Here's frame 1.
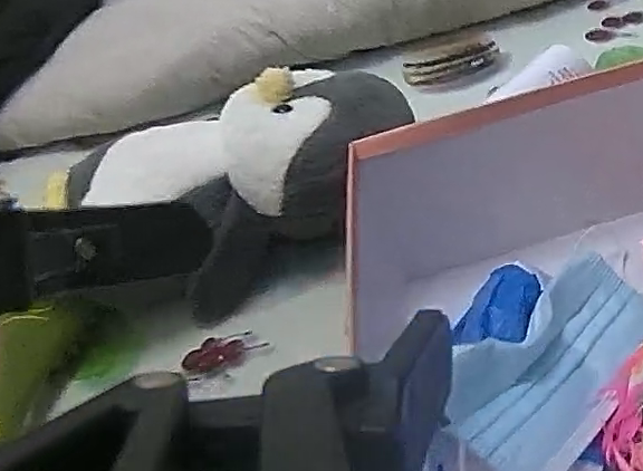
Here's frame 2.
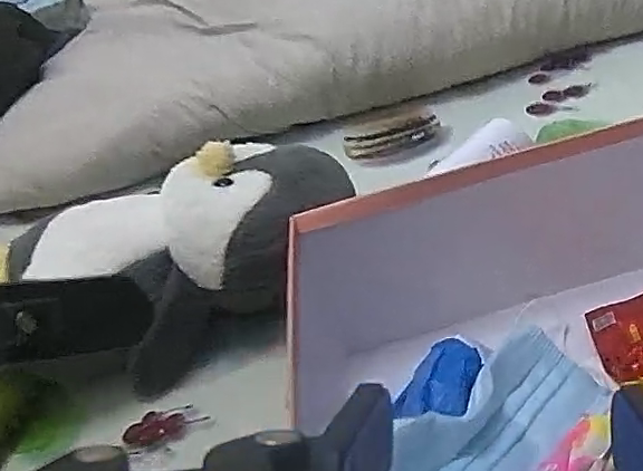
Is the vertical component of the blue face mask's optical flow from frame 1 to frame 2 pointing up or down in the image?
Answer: Down.
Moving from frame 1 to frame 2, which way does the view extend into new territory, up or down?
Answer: Up.
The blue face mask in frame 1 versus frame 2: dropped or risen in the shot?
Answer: Risen.
